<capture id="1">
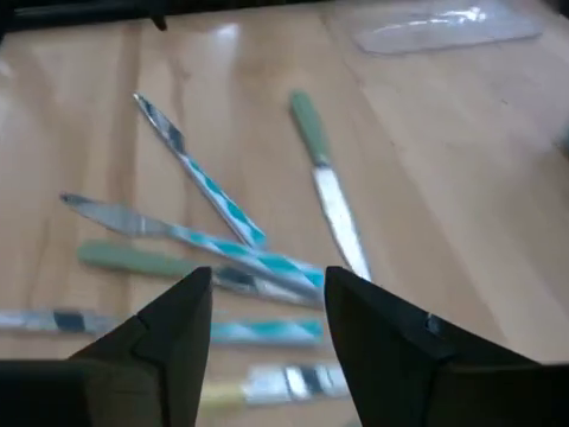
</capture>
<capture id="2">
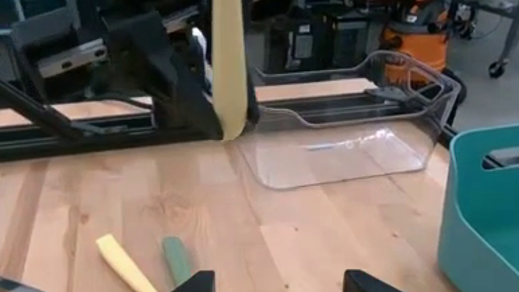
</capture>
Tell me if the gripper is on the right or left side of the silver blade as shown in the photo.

right

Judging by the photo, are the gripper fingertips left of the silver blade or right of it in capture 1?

right

